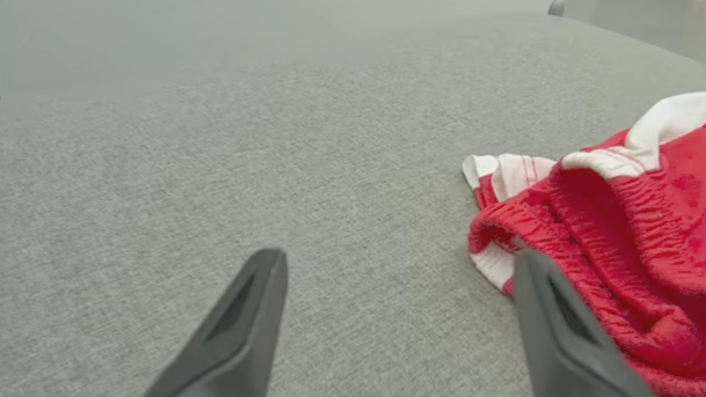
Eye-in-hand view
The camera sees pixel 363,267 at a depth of 20 cm.
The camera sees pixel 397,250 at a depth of 21 cm.
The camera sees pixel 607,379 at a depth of 8 cm.
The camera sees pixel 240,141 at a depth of 27 cm.
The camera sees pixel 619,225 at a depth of 20 cm.
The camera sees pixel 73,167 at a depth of 24 cm.
